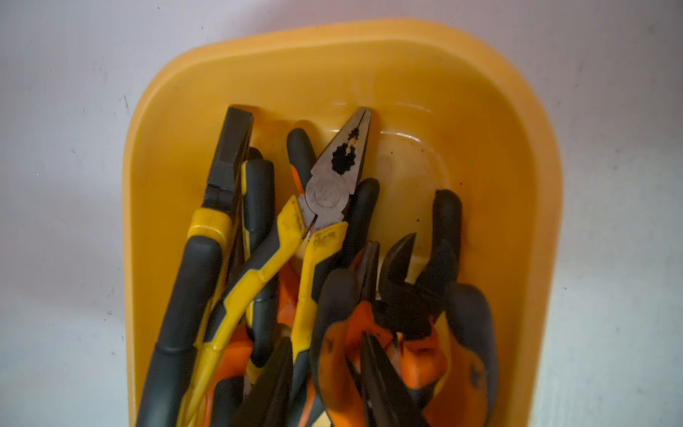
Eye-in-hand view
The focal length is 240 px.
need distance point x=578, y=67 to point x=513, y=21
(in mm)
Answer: 35 millimetres.
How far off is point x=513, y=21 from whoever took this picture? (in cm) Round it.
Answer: 12 centimetres.
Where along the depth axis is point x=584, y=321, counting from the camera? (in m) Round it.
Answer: 0.11 metres.
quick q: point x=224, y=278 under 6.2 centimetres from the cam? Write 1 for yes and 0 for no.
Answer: 0
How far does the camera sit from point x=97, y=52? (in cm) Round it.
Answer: 21 centimetres.
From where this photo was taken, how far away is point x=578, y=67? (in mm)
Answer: 109 millimetres.
